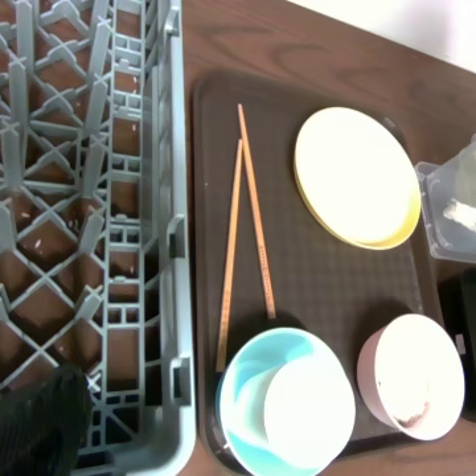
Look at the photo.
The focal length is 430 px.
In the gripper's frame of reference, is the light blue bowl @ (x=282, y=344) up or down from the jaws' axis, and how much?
down: 17.0 cm

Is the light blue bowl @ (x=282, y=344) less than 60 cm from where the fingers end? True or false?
true

